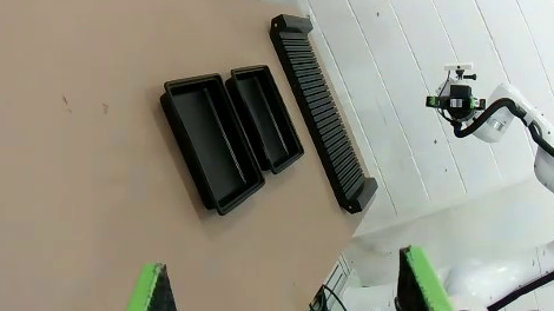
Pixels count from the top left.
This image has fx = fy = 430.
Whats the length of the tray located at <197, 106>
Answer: 19.0 centimeters
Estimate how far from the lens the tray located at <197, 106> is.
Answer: 62.1 centimeters
